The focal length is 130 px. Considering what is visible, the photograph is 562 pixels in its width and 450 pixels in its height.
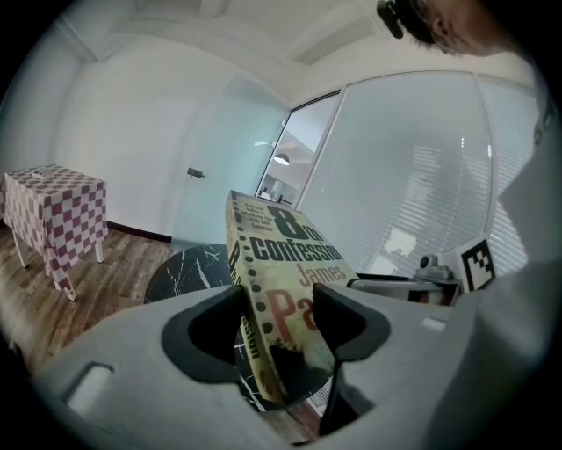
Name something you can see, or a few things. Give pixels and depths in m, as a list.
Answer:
- book [282, 289]: 0.103 m

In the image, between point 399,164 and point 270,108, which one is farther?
point 270,108

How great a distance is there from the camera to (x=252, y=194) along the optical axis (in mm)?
1831

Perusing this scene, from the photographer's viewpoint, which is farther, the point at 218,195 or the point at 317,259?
the point at 218,195

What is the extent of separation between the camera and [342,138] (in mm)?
774

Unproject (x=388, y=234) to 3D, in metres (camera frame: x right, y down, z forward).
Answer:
(0.513, 0.048, 0.546)

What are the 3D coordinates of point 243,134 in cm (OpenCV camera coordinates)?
(-48.7, -110.7, 142.1)

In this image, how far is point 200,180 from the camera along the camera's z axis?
1.366 m

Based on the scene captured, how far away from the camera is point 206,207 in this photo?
5.000 feet

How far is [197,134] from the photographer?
1144mm

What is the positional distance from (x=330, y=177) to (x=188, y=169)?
1.475 m

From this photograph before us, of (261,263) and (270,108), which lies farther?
(270,108)

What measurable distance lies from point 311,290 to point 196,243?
6.264 feet

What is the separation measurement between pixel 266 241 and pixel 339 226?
735 mm

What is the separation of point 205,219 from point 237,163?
0.827 meters

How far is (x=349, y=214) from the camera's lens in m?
0.726

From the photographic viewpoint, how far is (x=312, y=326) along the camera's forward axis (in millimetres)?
91

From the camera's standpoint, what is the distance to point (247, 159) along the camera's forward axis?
62.18 inches
